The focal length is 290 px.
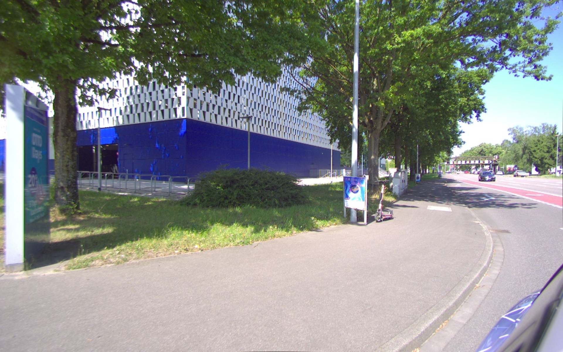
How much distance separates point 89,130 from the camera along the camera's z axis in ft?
91.1

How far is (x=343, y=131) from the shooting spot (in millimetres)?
21943

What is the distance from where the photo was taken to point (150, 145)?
931 inches

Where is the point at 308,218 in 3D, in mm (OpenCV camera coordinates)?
(819, 1195, 7878)

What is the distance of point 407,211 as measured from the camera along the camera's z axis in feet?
34.6

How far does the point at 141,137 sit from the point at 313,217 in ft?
68.2

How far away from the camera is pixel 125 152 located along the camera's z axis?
2523 centimetres

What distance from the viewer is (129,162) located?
24.9 m

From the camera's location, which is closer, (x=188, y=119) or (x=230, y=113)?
(x=188, y=119)

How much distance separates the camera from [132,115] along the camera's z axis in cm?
2459

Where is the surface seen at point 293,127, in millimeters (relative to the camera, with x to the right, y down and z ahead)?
(2011, -5660, 38039)

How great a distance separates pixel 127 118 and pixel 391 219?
24578 mm

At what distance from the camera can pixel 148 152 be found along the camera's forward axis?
23820mm

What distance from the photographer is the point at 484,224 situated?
8.42 m

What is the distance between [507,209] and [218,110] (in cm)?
2046

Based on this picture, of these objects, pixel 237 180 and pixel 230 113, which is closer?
pixel 237 180

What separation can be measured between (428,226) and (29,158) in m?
8.63

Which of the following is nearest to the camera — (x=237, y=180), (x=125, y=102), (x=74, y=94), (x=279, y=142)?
(x=74, y=94)

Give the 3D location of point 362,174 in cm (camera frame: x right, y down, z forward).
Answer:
(245, 5, 844)

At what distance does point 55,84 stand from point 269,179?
6.69 metres

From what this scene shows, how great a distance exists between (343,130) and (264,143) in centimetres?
1173

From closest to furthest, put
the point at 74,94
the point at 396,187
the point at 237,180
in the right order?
the point at 74,94
the point at 237,180
the point at 396,187

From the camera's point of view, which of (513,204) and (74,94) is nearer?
(74,94)
